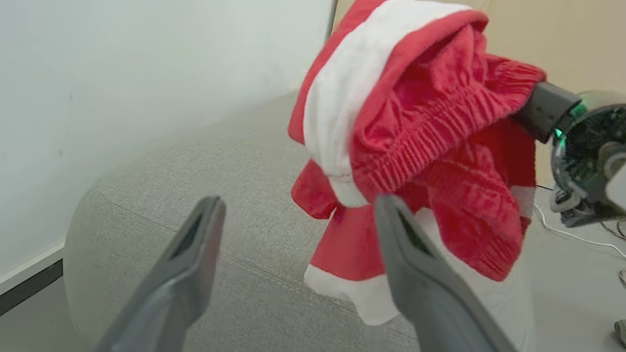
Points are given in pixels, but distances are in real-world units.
<question>What is the direct line distance between the spot at pixel x=216, y=337 and the spot at pixel x=211, y=53?</question>
<answer>74.4 cm</answer>
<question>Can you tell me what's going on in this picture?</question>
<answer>A red and white striped piece of fabric is being held up by a robotic gripper in front of a grey upholstered piece of furniture, with two dark gripper fingers in the foreground.</answer>
<question>Length of the straight line joining the seat at x=228, y=284 and the spot at pixel x=271, y=343?</question>
<answer>7.1 cm</answer>
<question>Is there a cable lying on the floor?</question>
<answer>Yes, a thin white cable runs along the floor on the right.</answer>
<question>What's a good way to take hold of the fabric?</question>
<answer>Pinch a loose fold gently.</answer>
